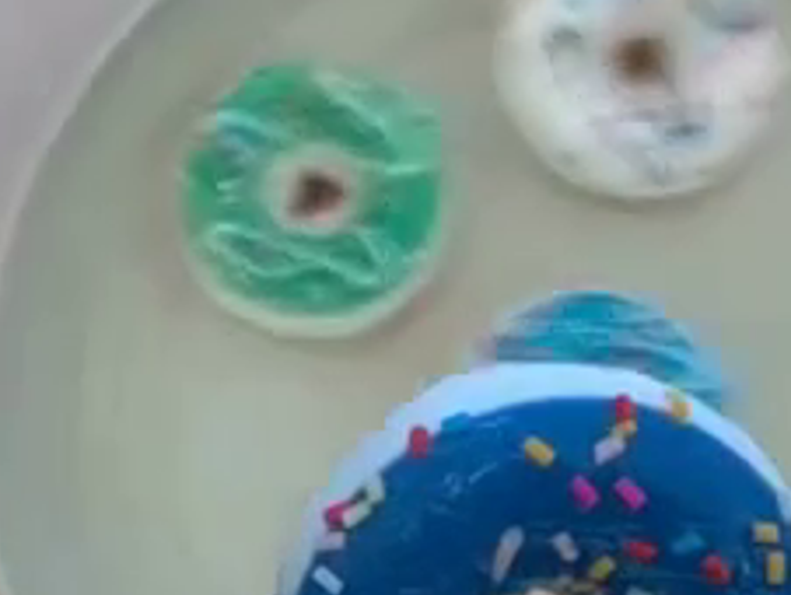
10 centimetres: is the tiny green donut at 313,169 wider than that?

No

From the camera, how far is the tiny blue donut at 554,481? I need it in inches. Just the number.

3.5

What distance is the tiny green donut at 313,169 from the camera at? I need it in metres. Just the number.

0.194

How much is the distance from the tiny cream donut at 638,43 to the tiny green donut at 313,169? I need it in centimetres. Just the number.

5.9

